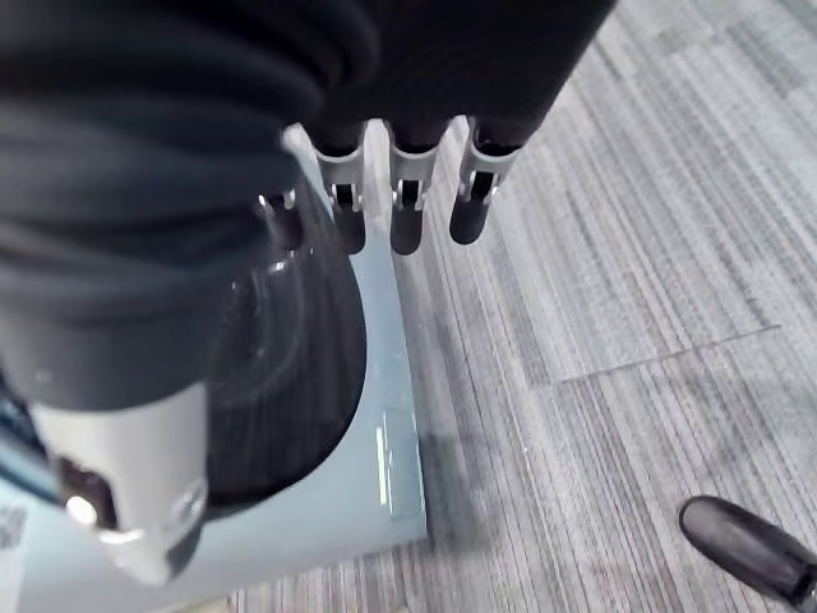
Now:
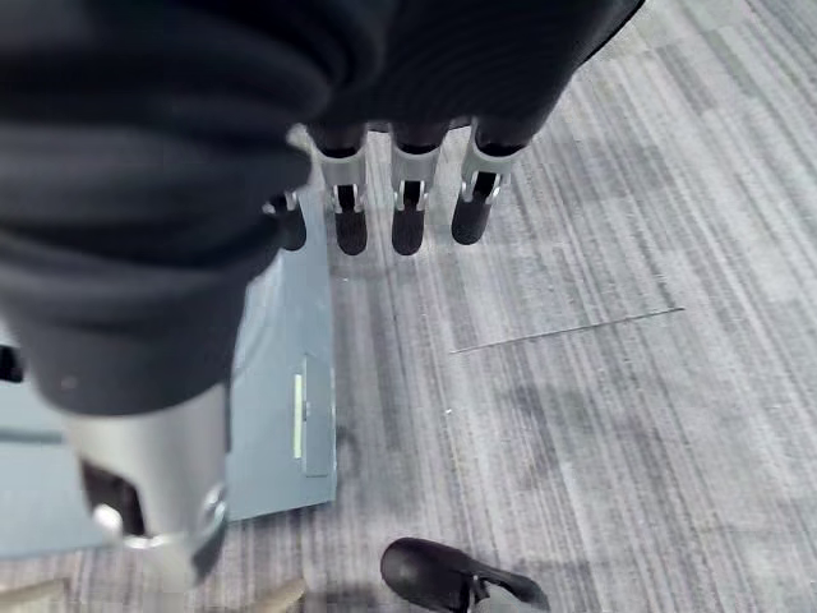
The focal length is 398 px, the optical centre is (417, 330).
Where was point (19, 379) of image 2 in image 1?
out of view
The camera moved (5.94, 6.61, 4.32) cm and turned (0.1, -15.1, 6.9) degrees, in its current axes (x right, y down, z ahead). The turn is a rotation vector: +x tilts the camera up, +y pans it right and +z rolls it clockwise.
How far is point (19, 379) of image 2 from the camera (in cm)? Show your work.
Same point in image 1: out of view, so can't triangulate
Depth ≈ 44.8 cm
